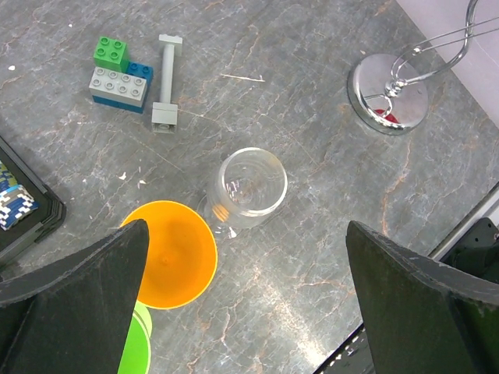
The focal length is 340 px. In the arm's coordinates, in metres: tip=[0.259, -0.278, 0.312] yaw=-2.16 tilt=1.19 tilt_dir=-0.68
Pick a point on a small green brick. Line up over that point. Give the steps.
Small green brick: at (111, 54)
Where the gripper would land: (212, 259)
Error right in the picture ≈ -0.122 m
Error up in the picture ≈ 0.252 m
Picture right, in the arm's axes = (cos(yaw), sin(yaw)) = (cos(-2.16), sin(-2.16)) = (-0.556, -0.831)
Picture up, in the arm's axes = (-sin(yaw), cos(yaw)) = (0.831, -0.556)
Move = error right × picture right + error up × picture up = -0.122 × (-0.556, -0.831) + 0.252 × (0.831, -0.556) = (0.277, -0.039) m
New position = tip + move = (0.259, -0.278) + (0.277, -0.039) = (0.536, -0.317) m
Distance to move = √(0.277² + (-0.039)²) = 0.280 m
Lined up already (within 0.02 m)? 0.280 ≥ 0.02, so no
